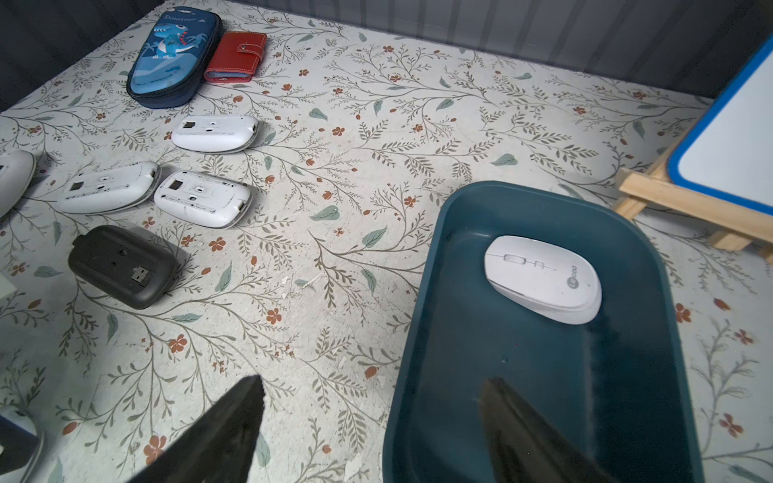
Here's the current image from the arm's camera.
If the red wallet and the white mouse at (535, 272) were slid sideways until both sat on one line of sight from the camera, which would block the view of the other, the red wallet or the white mouse?
A: the white mouse B: the red wallet
-> A: the white mouse
From the viewpoint of someone looking out from the camera, is the white mouse on their right or left?
A: right B: left
-> A: right
Suppose a cable pulls the white mouse and the red wallet toward the lens at the same speed. Does the red wallet arrive first?
A: yes B: no
-> B: no
If the photo were rotated 90 degrees clockwise, would the red wallet appear above or below the white mouse?
A: above B: below
-> A: above
